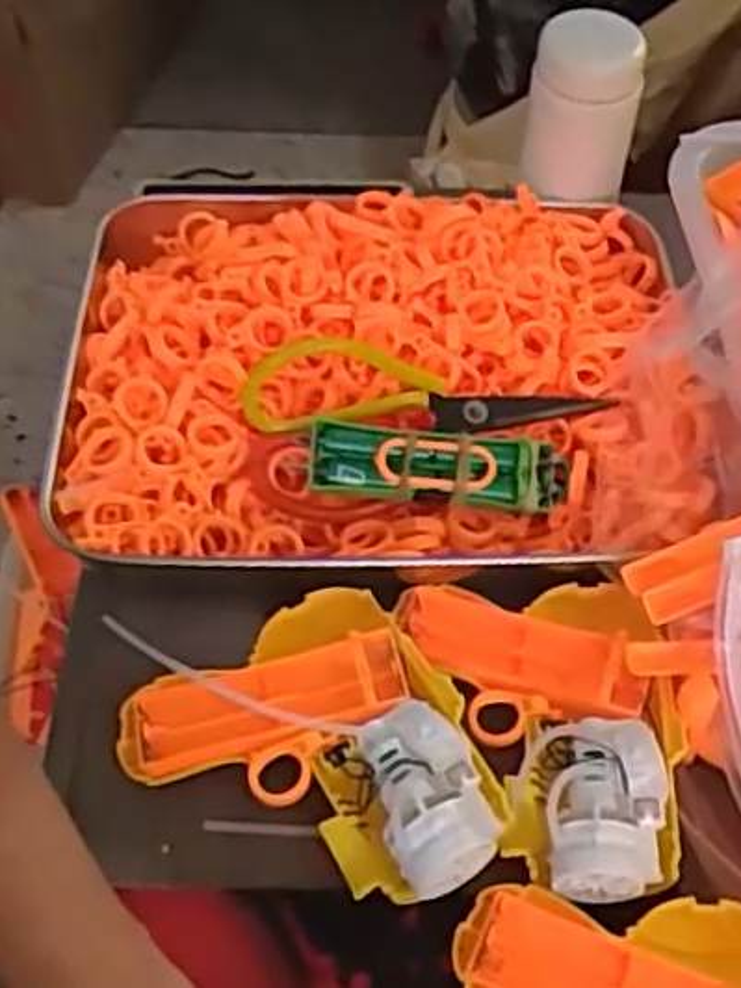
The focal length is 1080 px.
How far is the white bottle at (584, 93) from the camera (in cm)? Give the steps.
Opposite edges: (596, 8), (568, 201)
Real span ≈ 10.8 cm
Span in the image = √((596 − 568)² + (201 − 8)²) = 195 px
Depth = focal length × real span ÷ span in the image = 1080 × 10.8 ÷ 195 = 59.8 cm
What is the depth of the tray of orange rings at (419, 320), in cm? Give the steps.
Opposite edges: (53, 426), (713, 426)
Real span ≈ 32.8 cm
Span in the image = 713 − 53 = 660 px
Depth = focal length × real span ÷ span in the image = 1080 × 32.8 ÷ 660 = 53.7 cm
